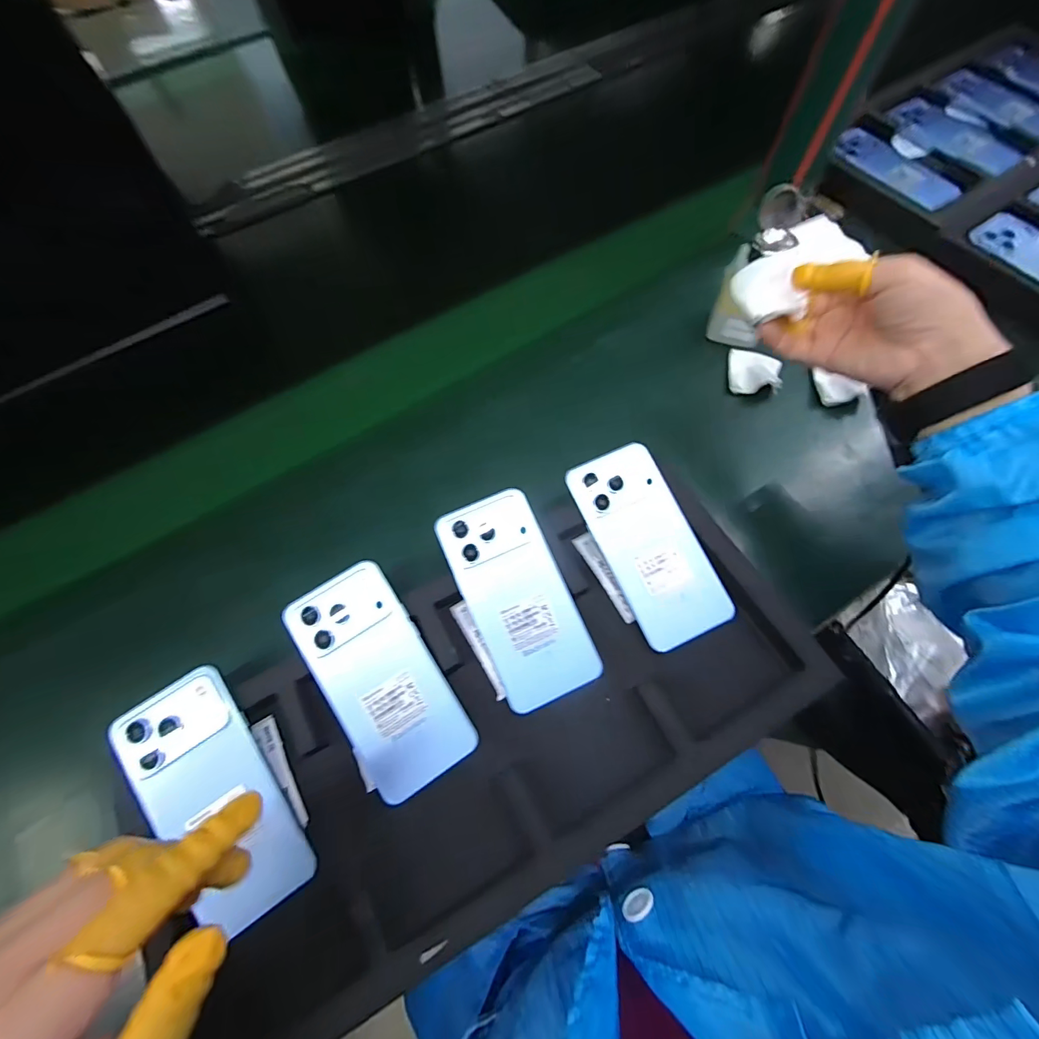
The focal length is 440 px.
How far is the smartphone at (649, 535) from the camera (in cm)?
36.4
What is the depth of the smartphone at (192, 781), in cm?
30.1
